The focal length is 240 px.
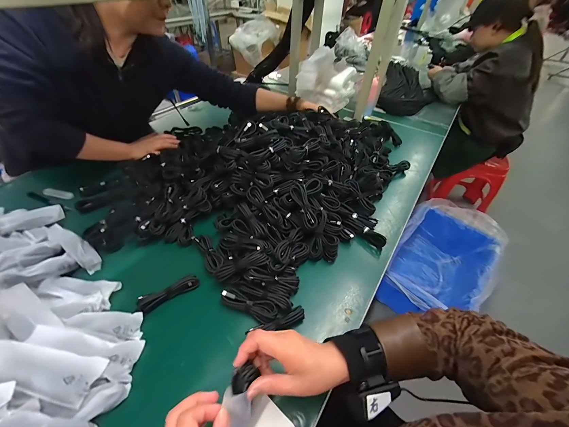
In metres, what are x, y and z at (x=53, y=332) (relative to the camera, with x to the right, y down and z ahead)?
(-0.360, 0.186, 0.377)

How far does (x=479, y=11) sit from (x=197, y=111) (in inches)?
51.37

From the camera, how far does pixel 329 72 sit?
3.138 feet

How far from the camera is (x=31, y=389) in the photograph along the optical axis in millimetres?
328

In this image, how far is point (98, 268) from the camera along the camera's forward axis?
20.57 inches

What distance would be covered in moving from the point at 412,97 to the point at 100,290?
1296mm

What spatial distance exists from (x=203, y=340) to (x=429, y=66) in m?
1.648

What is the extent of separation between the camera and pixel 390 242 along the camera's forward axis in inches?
22.88

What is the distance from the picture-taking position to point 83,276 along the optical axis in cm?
51.1

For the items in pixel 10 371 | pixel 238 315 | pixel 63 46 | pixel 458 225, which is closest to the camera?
pixel 10 371

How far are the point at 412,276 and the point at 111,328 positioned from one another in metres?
1.392

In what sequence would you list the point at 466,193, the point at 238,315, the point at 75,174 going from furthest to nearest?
the point at 466,193
the point at 75,174
the point at 238,315

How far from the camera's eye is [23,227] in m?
0.557

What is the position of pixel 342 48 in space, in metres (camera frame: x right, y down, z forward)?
(0.381, -1.077, 1.586)

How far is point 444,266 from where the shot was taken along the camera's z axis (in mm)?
1412

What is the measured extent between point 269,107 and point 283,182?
0.424 metres

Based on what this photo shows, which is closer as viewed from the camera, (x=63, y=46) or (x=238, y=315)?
(x=238, y=315)

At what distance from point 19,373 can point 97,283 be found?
0.165m

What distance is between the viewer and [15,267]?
0.471 m

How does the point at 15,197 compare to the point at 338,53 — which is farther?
the point at 338,53

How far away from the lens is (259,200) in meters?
0.558

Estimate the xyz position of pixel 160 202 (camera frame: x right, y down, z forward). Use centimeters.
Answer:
(-29.5, -2.7, 57.6)

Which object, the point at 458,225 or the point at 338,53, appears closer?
the point at 458,225
